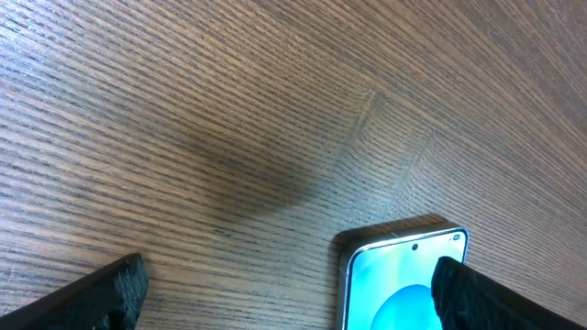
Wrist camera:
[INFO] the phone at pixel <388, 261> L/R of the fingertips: Right
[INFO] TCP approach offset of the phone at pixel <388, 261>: 3 cm
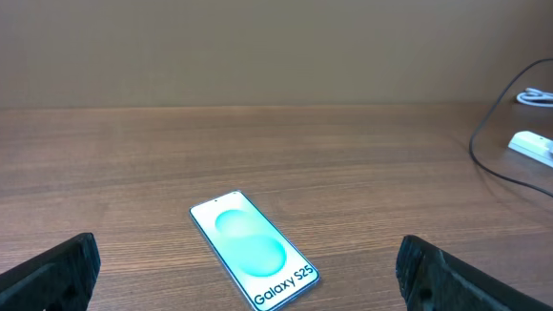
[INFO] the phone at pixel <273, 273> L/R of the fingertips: Right
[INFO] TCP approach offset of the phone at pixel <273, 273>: 13 cm
